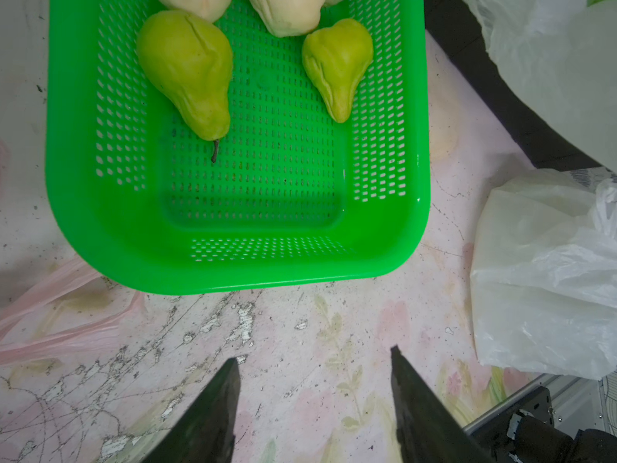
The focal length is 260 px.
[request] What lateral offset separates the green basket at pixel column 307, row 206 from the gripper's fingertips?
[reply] 1.0 cm to the left.
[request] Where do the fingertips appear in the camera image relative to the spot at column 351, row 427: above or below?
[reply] Above.
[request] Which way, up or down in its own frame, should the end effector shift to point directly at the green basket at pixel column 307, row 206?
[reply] Down.
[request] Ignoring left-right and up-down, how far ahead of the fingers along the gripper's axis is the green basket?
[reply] 20.6 cm.
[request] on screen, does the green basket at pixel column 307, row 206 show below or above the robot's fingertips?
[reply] Above.
